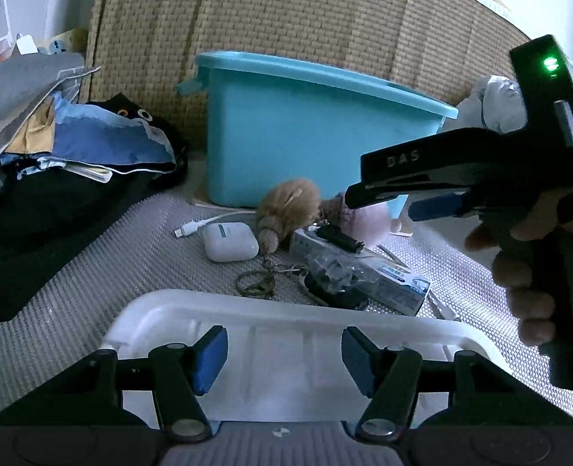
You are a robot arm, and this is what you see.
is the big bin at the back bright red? no, it's teal
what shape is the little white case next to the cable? it's a small rounded rectangle.
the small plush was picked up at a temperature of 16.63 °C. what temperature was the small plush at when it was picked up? 16.63 °c
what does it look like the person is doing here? they seem to be sorting small items with a hand-held gripper, maybe into a container.
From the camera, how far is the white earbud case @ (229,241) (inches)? The white earbud case @ (229,241) sits about 10.0 inches away.
